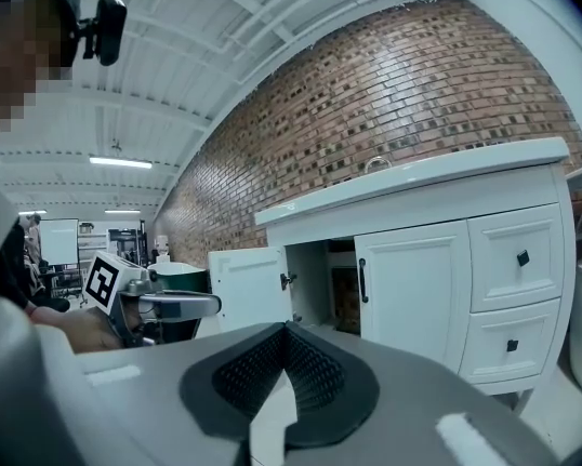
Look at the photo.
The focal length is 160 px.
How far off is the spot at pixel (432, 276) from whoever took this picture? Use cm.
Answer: Approximately 31 centimeters
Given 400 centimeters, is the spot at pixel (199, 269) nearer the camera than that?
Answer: Yes
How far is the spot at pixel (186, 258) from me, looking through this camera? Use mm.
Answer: Approximately 2699 millimeters
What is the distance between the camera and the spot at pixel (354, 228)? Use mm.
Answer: Approximately 444 millimeters
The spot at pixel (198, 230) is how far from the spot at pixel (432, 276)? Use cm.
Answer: Approximately 261 centimeters
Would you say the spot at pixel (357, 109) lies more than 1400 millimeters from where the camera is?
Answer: No
